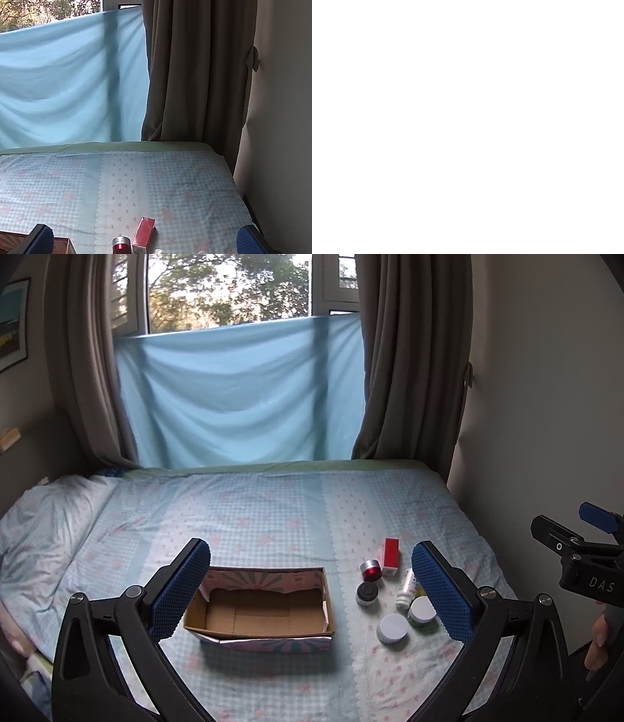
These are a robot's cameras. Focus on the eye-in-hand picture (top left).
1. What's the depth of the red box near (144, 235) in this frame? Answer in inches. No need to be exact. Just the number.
22
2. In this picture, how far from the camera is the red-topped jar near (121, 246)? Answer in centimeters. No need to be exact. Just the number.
52
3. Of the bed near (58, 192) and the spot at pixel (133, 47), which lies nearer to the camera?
bed near (58, 192)
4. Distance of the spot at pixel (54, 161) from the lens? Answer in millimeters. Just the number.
878
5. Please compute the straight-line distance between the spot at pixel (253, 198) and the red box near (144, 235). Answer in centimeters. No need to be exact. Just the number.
59
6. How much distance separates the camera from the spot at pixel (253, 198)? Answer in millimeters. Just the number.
888
